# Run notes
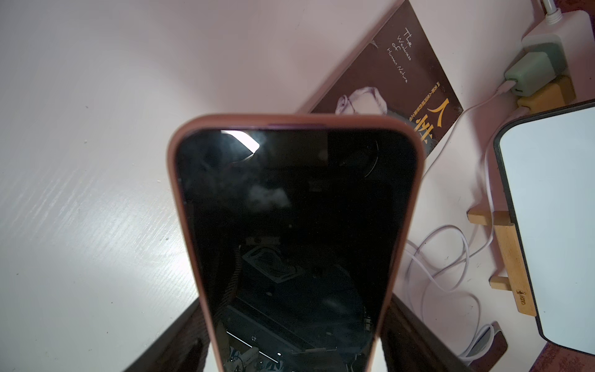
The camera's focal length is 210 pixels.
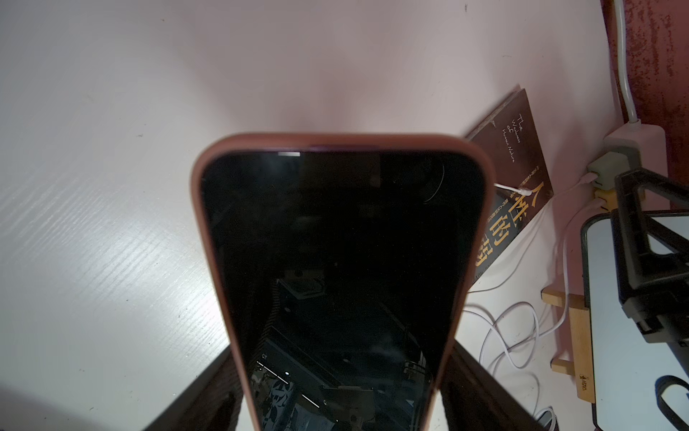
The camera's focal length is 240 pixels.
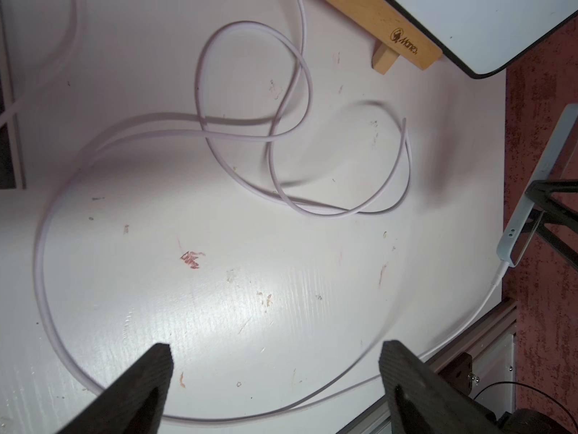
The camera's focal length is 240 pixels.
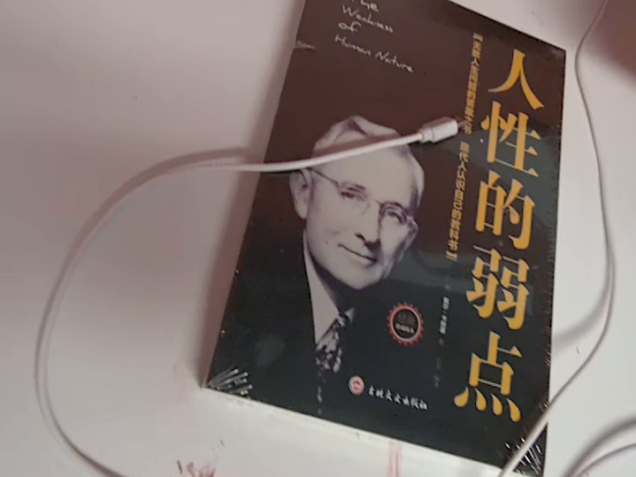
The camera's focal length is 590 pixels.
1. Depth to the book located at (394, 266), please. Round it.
26 centimeters
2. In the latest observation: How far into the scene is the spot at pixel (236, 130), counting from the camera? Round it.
27 centimeters
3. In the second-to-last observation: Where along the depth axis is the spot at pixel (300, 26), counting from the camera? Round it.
22 centimeters
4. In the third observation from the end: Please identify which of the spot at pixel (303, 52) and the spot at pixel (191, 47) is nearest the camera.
the spot at pixel (191, 47)
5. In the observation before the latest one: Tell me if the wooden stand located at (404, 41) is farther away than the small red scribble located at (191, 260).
yes
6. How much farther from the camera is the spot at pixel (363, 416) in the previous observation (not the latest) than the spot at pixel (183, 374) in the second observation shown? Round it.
11 centimeters
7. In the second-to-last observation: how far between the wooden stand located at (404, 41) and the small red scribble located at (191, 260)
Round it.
25 centimeters
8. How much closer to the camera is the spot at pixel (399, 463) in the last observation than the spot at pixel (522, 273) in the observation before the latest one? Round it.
28 centimeters
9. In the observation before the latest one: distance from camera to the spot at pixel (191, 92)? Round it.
18 centimeters
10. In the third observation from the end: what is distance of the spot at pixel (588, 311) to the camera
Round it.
33 centimeters
